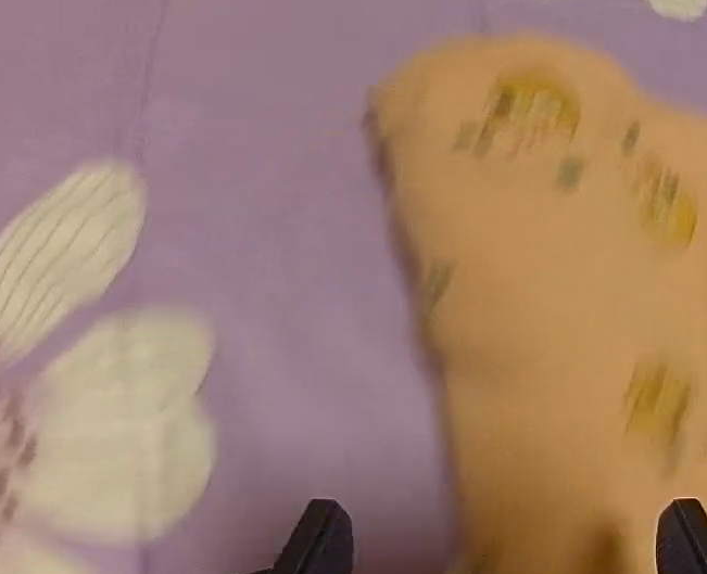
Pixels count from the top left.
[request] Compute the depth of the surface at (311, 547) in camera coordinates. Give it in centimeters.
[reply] Approximately 10.1 cm.
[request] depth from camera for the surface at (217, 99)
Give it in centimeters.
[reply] Approximately 27.7 cm.
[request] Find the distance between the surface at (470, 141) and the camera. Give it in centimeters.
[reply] Approximately 23.3 cm.
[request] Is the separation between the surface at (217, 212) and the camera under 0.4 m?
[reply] Yes.
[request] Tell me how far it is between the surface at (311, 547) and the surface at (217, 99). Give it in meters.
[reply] Approximately 0.220 m.
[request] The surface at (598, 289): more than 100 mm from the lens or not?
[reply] Yes.
